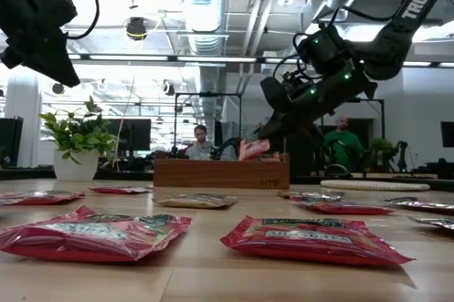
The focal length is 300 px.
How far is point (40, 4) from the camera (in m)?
0.425
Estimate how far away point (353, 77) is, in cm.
48.1
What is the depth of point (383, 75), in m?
0.482
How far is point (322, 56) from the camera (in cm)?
51.0
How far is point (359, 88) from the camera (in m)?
0.487
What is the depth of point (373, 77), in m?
0.505
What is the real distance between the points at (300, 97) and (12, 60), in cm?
47.7
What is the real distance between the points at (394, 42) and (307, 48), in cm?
13.3
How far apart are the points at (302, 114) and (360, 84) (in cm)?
10.1
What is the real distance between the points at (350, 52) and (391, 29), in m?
0.065
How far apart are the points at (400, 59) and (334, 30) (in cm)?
12.3
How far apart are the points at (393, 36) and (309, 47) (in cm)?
12.7
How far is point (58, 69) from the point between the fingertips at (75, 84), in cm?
3.9
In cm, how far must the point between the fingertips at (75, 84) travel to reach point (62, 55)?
4.9
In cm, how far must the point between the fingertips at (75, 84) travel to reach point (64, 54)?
5.0
